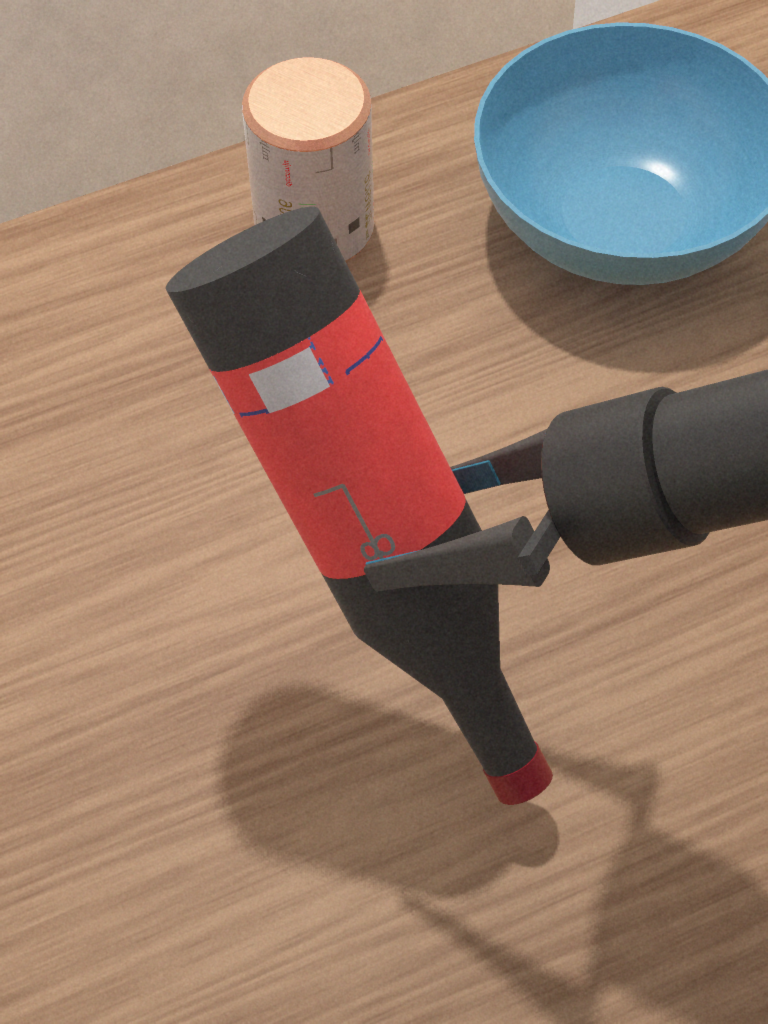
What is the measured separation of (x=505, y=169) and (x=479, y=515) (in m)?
0.24

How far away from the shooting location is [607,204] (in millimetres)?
1150

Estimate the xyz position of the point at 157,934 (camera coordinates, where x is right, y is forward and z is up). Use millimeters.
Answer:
(-111, 902, -206)

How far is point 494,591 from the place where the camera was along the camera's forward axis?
85.9 centimetres

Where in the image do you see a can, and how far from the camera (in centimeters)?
(312, 146), 103.9 centimeters

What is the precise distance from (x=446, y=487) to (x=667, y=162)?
1.368ft

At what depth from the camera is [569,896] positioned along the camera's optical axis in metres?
0.91

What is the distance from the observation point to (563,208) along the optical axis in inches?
45.22

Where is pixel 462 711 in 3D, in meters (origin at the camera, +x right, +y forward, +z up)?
(0.037, 0.882, -0.095)

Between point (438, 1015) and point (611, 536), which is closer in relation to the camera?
point (611, 536)

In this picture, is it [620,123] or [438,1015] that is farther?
[620,123]

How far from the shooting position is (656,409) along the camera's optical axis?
762mm

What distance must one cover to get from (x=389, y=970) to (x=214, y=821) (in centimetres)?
11.8

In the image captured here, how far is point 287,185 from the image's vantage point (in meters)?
1.06

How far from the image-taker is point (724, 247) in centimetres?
105.1

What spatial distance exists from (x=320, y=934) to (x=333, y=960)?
0.58 inches

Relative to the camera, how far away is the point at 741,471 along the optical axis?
2.402 ft
